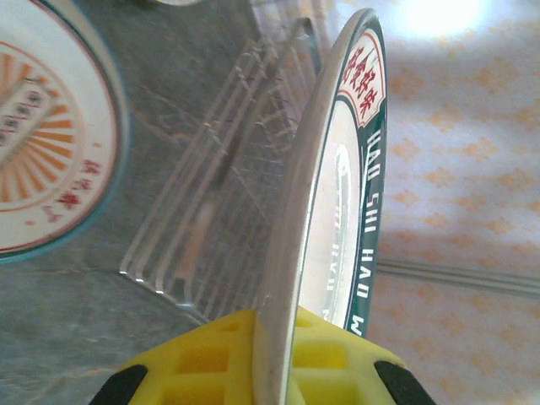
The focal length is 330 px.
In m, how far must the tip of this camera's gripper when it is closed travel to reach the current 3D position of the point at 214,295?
0.409

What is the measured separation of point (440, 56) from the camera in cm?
49.0

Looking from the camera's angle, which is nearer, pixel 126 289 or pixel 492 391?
pixel 126 289

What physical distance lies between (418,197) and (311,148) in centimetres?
73.0

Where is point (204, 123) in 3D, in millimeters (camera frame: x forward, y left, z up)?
(433, 80, 104)

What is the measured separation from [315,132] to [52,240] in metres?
0.247

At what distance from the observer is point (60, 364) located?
0.282 metres

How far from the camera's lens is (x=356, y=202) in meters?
0.183

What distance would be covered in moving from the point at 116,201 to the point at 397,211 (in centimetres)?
64.8

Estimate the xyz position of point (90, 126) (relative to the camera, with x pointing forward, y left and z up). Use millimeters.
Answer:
(275, 146, 64)

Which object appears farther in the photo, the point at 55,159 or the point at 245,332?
the point at 55,159

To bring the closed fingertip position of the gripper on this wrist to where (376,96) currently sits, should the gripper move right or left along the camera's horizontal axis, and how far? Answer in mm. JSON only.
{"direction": "right", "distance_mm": 50}

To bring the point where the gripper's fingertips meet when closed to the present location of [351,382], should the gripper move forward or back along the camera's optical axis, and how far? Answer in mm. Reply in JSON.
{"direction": "back", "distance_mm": 35}

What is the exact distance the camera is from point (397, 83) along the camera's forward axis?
543mm

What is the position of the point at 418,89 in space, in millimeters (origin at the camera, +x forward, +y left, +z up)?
(539, -249, 187)

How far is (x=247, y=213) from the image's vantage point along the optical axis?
1.805 feet

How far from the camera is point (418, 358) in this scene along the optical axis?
78.9 centimetres

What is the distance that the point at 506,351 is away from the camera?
0.745 meters

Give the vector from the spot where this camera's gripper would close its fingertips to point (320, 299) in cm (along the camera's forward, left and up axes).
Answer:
(6.9, -2.5, -1.3)

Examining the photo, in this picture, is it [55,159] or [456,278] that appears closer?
[55,159]

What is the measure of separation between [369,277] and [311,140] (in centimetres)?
15.4

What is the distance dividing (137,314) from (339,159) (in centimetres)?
29.8

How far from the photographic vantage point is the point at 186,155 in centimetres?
40.7

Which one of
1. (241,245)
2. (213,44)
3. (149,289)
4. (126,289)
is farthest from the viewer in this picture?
(241,245)

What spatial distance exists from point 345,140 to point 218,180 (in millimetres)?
336

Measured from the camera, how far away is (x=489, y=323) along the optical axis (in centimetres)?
78.9

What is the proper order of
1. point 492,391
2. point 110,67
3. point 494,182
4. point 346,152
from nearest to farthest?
point 346,152 < point 110,67 < point 494,182 < point 492,391
